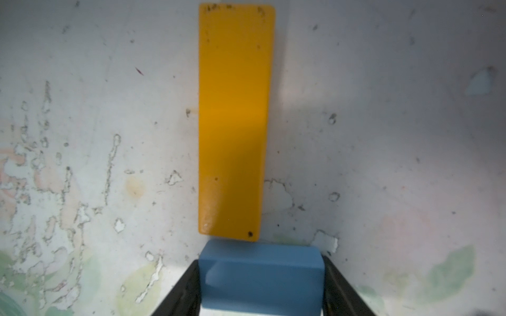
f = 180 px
1. Checking: how far is the short blue block at (x=260, y=273) from my camera right now in m? Answer in JSON.
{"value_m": 0.08}
2. I need to point straight at the long yellow-orange block at (x=234, y=117). How much left/right, how much up/down in m? Answer in JSON. Count right and up as positive.
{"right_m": -0.01, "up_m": 0.07}
3. If we only count the gripper's forward direction, how far is the long yellow-orange block at (x=234, y=117) from the fingertips in m? Answer in JSON.
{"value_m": 0.01}
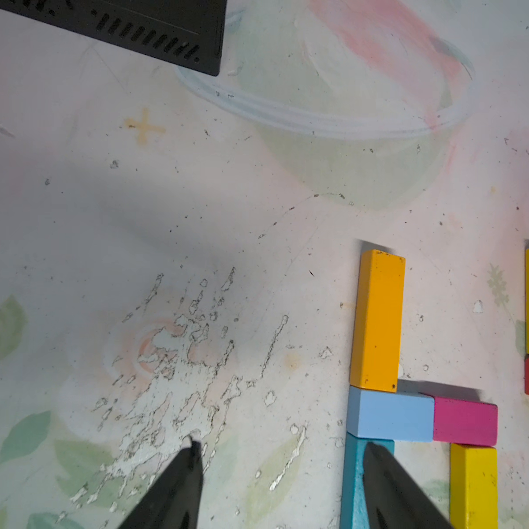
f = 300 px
4. Checking: how far is the teal block at (x=353, y=494) from my camera right now in m? Answer in JSON.
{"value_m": 0.19}
5. I need to point straight at the teal block at (x=353, y=494). How much left/right, how much up/down in m? Answer in JSON. Positive means right and up.
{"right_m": 0.04, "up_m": -0.11}
